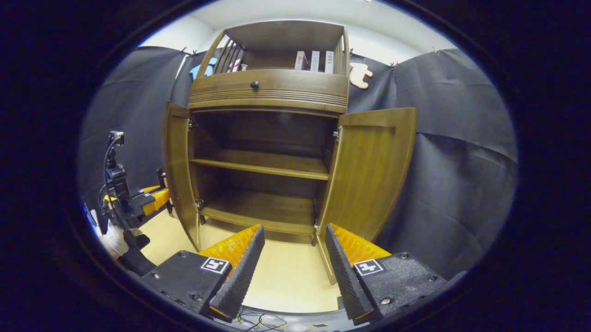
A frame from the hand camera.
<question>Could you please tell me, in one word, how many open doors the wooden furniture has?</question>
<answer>Two</answer>
<question>camera to the cabinet at 268,92 distance pls
(Unit: mm) Roughly is fine. Number only.</question>
<answer>388</answer>
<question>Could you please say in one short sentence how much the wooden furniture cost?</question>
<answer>I'm sorry, but the photo doesn't show what it cost.</answer>
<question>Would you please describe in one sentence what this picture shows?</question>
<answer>A fisheye view shows a brown wooden cabinet with its doors open and its inner shelves empty, with black and orange gripper fingers in the foreground and dark curtains behind.</answer>
